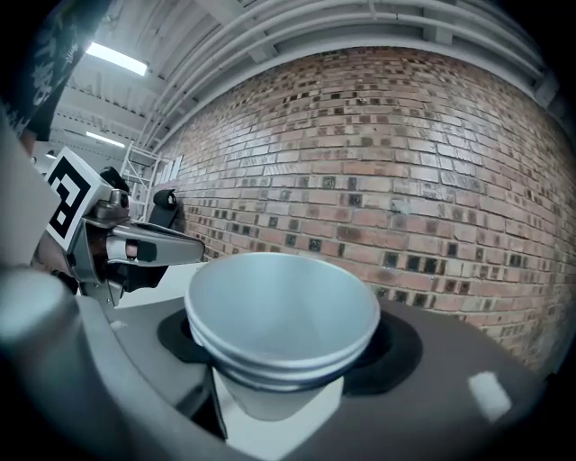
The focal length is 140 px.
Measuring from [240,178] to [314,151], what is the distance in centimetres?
38.9

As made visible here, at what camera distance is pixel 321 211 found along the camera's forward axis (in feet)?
1.528

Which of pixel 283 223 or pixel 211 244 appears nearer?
pixel 283 223

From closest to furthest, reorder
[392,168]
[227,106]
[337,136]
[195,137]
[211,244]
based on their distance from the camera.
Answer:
[392,168] → [337,136] → [211,244] → [227,106] → [195,137]

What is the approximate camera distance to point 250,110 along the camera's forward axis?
2.342ft

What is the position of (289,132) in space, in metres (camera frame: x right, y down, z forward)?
(0.011, -0.437, 0.560)

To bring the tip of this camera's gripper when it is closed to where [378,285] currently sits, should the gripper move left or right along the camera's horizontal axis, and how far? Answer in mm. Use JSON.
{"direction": "right", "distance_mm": 293}

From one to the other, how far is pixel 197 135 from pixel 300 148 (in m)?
1.194

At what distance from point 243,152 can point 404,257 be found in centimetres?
85.5

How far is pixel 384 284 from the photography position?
351mm

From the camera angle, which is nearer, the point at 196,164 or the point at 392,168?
the point at 392,168

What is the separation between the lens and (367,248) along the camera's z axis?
1.272 ft

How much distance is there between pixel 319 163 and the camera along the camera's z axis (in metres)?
0.483

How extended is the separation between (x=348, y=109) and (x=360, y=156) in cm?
25.0

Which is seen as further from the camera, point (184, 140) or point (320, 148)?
point (184, 140)

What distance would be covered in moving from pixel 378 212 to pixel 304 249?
0.278 meters

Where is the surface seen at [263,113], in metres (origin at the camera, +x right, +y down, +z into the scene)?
(-0.138, -0.660, 0.656)

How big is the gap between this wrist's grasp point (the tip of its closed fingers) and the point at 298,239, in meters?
0.392

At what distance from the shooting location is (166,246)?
0.102 metres

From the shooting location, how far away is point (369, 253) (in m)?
0.383

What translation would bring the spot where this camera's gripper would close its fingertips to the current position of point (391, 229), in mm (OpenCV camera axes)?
(331, -46, 253)

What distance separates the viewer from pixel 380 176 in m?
0.385

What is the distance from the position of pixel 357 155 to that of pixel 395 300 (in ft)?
1.651

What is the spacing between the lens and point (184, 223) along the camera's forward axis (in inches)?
35.44

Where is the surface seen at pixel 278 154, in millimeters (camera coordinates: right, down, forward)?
(-38, -327, 573)

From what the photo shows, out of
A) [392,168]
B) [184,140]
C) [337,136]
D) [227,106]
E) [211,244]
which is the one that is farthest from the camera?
[184,140]

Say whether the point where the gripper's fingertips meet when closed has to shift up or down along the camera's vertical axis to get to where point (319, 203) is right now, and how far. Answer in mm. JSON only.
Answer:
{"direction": "up", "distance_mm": 135}
